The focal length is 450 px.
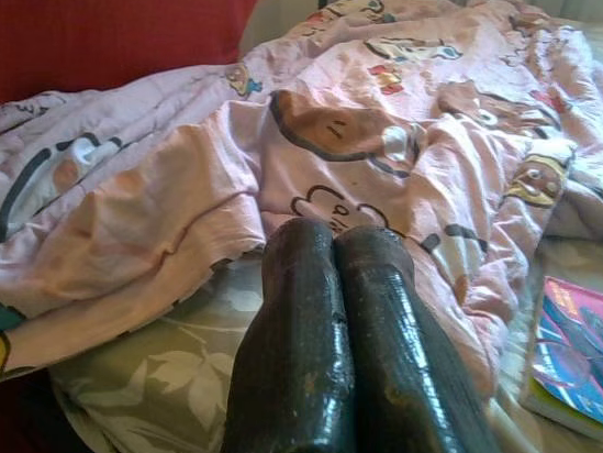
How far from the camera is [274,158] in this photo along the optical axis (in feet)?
1.465

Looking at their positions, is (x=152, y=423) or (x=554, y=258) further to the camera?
(x=554, y=258)

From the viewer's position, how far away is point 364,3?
1177mm

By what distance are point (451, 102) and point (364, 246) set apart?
688mm

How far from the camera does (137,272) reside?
1.233ft

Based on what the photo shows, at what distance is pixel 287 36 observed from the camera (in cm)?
92.2

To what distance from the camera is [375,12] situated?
3.695 feet

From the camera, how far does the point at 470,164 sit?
1.388 ft

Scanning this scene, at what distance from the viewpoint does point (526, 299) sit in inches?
15.85

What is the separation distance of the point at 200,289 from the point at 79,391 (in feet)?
0.493

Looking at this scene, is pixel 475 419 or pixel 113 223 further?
pixel 113 223

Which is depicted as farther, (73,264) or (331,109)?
(331,109)

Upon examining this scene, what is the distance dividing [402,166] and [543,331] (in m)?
0.193

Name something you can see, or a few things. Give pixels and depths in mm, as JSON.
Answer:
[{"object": "blanket", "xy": [274, 146], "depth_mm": 450}]

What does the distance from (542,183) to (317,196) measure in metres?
0.222

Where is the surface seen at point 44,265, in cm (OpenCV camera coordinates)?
(-22.3, 3.4, 37.9)

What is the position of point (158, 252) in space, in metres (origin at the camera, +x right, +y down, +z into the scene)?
(-0.123, 0.022, 0.377)

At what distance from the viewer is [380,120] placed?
46.6cm
